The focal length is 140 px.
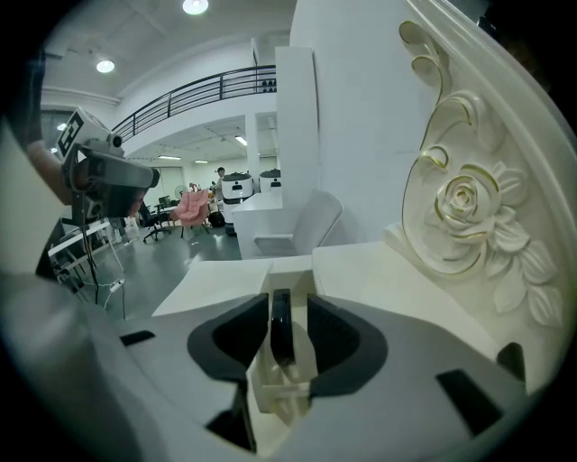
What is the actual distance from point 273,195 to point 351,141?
1.158 m

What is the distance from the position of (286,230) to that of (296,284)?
2.449ft

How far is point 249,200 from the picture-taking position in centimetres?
126.0

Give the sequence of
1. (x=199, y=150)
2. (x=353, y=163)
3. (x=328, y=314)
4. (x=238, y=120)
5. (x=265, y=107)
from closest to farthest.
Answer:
(x=328, y=314)
(x=353, y=163)
(x=265, y=107)
(x=238, y=120)
(x=199, y=150)

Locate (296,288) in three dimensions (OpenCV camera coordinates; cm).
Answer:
(1.2, 8.7, 19.1)

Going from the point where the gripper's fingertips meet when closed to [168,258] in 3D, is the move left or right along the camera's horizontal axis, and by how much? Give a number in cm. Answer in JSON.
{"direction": "left", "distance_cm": 188.1}

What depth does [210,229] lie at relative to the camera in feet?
8.882

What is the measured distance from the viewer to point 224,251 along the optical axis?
1.897 m

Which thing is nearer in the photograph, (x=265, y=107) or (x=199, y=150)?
(x=265, y=107)

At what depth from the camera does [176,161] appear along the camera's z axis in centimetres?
336.4

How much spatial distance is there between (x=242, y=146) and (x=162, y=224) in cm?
316.2

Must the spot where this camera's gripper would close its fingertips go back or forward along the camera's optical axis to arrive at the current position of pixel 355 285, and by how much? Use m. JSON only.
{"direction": "forward", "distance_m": 0.030}

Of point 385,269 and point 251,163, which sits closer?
point 385,269

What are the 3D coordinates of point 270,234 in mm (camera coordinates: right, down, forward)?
(-122, 34, 945)

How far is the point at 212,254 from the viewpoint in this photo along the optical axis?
5.943ft

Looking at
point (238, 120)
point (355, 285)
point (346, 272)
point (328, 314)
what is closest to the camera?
point (328, 314)

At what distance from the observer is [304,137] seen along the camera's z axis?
0.713m

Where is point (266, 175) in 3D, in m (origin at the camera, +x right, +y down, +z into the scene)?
(-0.356, -0.880, 2.116)

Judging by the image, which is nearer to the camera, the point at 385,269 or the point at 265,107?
the point at 385,269

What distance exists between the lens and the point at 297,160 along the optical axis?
761 millimetres

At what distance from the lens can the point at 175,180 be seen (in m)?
3.552

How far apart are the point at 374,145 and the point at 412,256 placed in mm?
292

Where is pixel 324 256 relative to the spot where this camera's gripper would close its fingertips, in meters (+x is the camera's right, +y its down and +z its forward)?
(0.058, -0.014, 0.082)

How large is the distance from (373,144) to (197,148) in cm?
484.1

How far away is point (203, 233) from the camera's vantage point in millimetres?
2552

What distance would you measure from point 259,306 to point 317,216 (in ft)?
1.544

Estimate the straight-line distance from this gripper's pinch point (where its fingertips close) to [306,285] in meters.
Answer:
0.093
